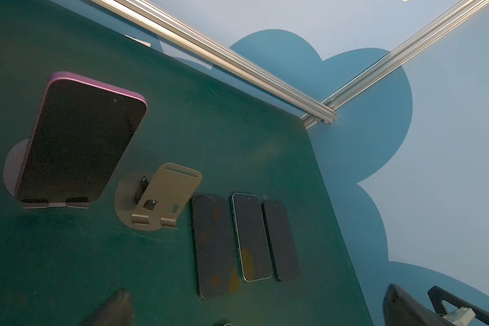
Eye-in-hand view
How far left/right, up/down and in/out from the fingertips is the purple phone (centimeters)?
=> 15.1 cm to the left, 0.2 cm up, 13.3 cm forward
